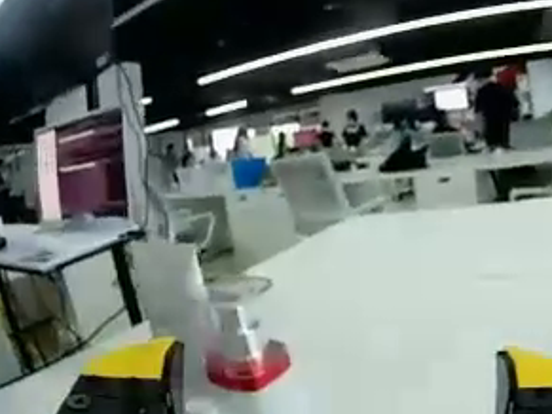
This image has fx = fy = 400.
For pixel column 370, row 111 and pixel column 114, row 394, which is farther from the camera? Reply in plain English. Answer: Pixel column 370, row 111 sits farther back.
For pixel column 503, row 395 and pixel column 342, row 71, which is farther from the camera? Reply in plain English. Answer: Pixel column 342, row 71 sits farther back.
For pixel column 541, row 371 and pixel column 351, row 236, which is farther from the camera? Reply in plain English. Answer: Pixel column 351, row 236 sits farther back.
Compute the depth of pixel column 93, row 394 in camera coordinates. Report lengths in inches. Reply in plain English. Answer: 3.4 inches.
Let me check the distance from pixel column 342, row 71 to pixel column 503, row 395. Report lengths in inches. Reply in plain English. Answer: Somewhere around 234.1 inches.
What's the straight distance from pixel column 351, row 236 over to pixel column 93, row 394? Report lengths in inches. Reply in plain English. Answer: Roughly 37.8 inches.
